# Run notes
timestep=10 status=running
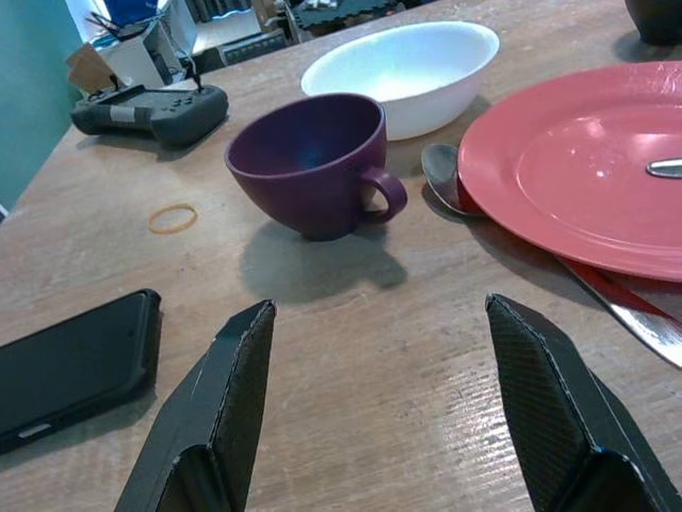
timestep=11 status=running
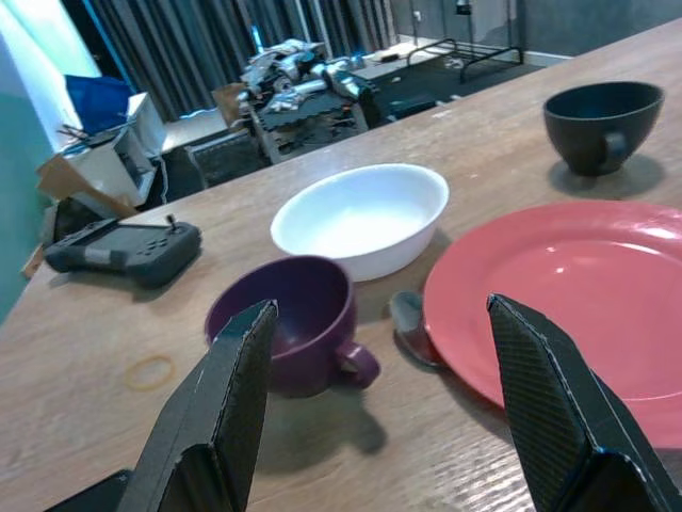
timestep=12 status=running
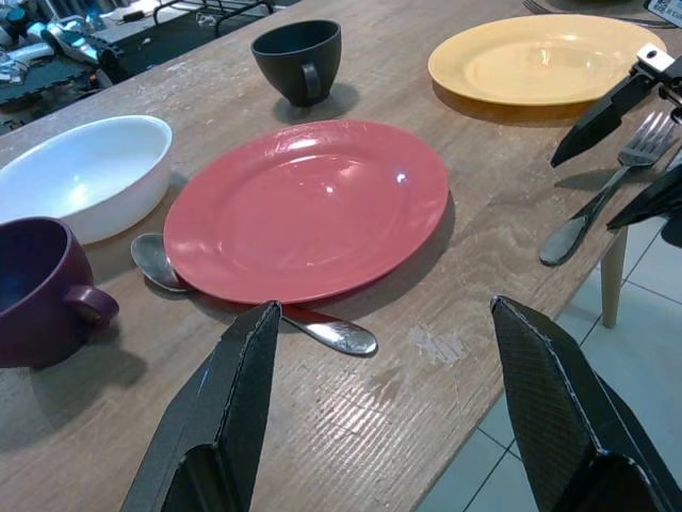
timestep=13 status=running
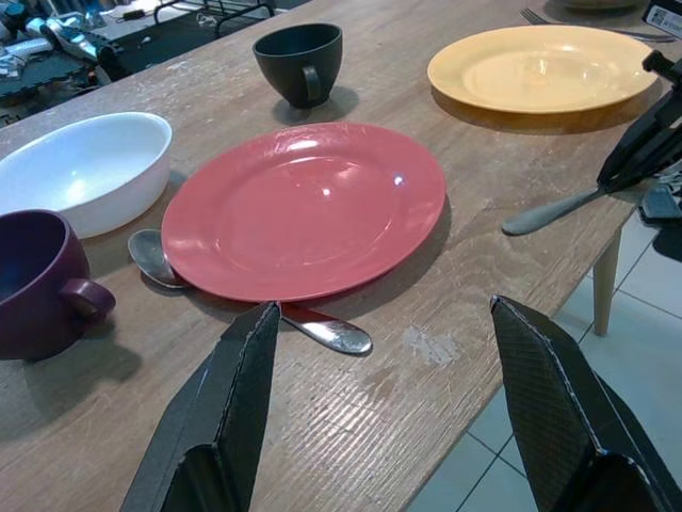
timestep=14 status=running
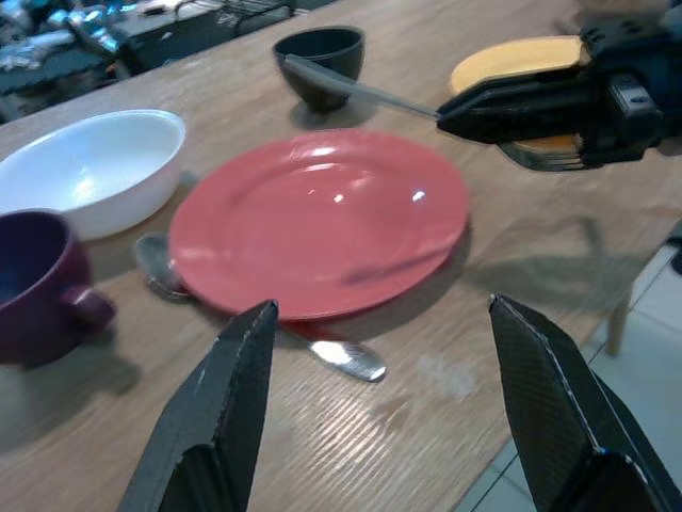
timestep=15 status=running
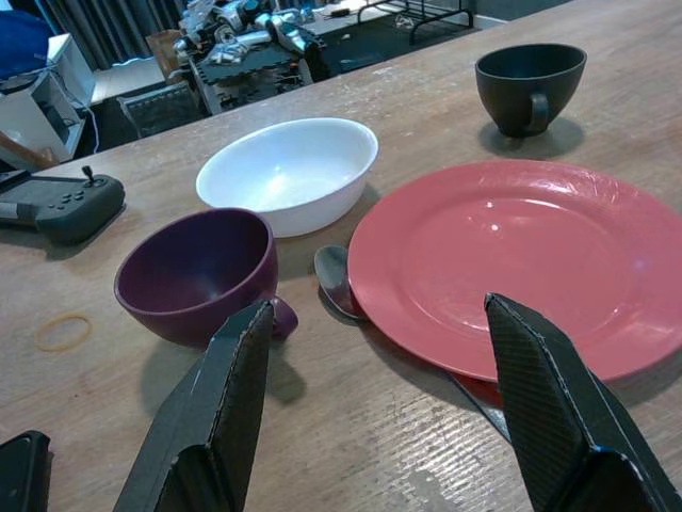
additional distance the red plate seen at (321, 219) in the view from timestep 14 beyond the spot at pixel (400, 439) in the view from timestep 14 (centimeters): 11.9
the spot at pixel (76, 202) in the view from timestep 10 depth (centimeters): 43.1
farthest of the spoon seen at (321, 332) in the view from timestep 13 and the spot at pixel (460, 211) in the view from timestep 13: spot at pixel (460, 211) in the view from timestep 13
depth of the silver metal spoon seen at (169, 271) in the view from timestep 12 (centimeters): 30.6
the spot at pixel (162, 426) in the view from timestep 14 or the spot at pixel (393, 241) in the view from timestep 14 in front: spot at pixel (162, 426) in the view from timestep 14
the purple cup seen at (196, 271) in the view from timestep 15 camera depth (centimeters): 29.9
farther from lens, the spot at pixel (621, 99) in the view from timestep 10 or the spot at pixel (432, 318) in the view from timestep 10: spot at pixel (621, 99) in the view from timestep 10
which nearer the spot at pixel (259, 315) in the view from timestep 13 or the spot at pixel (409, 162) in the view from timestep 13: spot at pixel (259, 315) in the view from timestep 13
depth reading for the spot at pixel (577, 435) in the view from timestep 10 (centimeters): 6.7
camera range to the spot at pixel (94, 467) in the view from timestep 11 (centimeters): 29.4
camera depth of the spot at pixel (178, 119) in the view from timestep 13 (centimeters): 51.4
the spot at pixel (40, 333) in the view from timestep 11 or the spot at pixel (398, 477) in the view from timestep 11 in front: spot at pixel (398, 477) in the view from timestep 11
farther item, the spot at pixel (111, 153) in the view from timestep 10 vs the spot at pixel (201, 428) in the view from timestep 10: spot at pixel (111, 153) in the view from timestep 10
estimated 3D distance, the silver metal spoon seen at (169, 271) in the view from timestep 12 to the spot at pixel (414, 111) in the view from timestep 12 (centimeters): 26.8
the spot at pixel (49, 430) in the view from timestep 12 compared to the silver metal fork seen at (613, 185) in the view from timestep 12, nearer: spot at pixel (49, 430) in the view from timestep 12
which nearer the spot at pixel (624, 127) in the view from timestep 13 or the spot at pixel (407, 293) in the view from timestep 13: spot at pixel (407, 293) in the view from timestep 13
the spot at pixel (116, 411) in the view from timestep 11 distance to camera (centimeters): 33.3
